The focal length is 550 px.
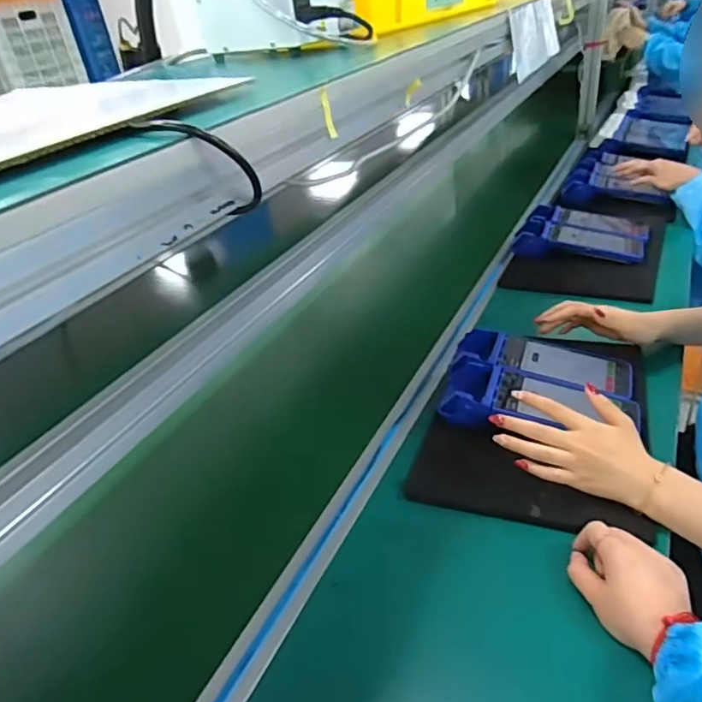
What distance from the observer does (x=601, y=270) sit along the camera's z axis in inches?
38.29

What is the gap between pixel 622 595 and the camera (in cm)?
45.1

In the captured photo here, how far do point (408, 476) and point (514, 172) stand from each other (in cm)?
182.8

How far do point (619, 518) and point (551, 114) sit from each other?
6.765 feet

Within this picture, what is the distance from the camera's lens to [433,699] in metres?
0.450

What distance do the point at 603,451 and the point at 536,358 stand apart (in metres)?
0.201

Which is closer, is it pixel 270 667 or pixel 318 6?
pixel 270 667

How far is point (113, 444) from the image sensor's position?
1.575 feet

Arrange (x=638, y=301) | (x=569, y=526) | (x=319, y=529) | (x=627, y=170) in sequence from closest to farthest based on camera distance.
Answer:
(x=569, y=526), (x=319, y=529), (x=638, y=301), (x=627, y=170)

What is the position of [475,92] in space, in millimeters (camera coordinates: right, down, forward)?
(388, -803, 1708)

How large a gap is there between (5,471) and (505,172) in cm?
215.5

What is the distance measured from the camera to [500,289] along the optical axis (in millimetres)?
1002

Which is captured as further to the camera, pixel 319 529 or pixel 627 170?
pixel 627 170

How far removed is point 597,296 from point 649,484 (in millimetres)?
485

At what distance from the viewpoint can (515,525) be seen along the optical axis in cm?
57.2

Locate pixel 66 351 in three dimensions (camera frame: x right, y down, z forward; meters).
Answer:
(-0.407, 0.001, 0.785)

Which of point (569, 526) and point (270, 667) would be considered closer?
point (270, 667)

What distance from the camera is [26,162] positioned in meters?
0.313

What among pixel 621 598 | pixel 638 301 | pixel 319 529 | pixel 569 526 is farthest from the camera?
pixel 638 301

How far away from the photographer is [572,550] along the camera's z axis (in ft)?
1.731

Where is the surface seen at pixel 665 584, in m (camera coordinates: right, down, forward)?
(0.262, 0.194, 0.452)

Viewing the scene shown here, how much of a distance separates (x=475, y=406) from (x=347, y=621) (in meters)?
0.281

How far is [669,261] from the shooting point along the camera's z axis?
966 millimetres
